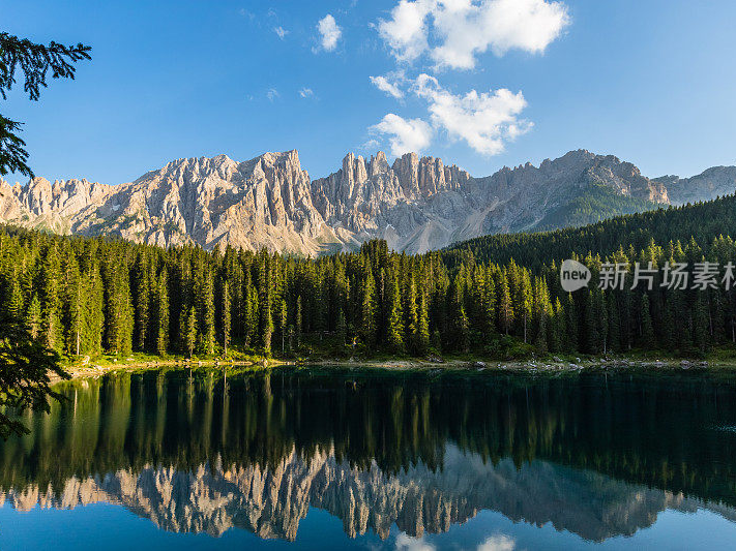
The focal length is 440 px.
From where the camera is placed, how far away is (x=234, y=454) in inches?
1325

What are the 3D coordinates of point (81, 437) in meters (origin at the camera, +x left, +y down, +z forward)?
(23.66, 13.45, 36.83)

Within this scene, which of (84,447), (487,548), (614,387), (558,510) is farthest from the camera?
(614,387)

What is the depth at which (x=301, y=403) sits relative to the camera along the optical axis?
54.1 meters

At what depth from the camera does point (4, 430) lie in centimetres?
872

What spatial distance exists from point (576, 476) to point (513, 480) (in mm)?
4141

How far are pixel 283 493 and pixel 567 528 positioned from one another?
16.1 meters

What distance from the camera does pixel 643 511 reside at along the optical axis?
23999 millimetres

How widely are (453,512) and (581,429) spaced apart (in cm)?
2179

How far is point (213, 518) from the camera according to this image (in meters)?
24.0

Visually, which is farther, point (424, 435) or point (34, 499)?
point (424, 435)

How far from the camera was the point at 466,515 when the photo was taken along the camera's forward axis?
24.4 meters

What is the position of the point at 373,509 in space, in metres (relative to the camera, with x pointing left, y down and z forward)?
(-0.31, 13.36, 25.11)

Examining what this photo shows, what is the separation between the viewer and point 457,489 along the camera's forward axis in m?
27.7

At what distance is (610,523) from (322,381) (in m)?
55.5

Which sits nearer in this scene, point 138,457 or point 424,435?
point 138,457

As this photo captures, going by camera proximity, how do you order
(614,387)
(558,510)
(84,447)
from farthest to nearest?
(614,387) → (84,447) → (558,510)

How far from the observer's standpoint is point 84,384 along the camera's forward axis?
67.6 m

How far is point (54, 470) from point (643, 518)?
35.5 m

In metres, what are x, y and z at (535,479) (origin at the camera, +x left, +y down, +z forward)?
(-11.12, 13.52, 28.96)

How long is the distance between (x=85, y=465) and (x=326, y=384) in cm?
4342

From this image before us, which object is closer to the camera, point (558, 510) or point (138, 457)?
point (558, 510)

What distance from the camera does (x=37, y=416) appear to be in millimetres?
44218
